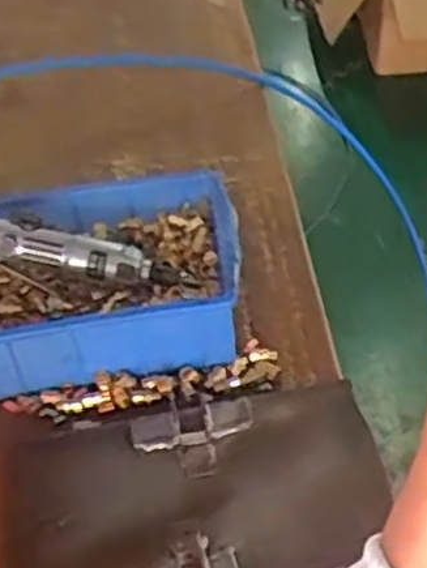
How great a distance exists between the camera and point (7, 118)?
108.1 cm

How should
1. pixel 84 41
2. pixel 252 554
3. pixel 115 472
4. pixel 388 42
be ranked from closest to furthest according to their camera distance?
1. pixel 252 554
2. pixel 115 472
3. pixel 84 41
4. pixel 388 42

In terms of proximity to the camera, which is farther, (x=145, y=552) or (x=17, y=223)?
(x=17, y=223)

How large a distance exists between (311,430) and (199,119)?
576mm

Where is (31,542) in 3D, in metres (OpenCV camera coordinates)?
(-0.142, 0.201, 0.659)

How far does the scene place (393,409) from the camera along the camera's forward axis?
163.8cm

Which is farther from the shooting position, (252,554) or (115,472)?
(115,472)

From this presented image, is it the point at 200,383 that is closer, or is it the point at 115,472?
the point at 115,472

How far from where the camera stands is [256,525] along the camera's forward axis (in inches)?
25.54

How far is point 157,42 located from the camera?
1375 millimetres

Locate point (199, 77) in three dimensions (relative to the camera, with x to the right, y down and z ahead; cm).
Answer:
(-1.8, -25.6, 113.5)

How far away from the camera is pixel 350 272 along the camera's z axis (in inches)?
84.03

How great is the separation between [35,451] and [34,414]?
0.045 meters

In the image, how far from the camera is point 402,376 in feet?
5.794

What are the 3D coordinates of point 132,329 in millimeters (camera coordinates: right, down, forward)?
(-68, 39, 734)

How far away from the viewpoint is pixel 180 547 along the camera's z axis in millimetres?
627

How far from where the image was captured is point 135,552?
63.9 centimetres

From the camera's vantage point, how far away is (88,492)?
0.681 m

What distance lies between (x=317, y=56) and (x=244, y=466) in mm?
2086

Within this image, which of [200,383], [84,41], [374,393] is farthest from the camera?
[374,393]

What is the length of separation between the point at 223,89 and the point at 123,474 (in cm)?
62.1

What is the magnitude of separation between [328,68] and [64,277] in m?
1.913

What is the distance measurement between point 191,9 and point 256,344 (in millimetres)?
759
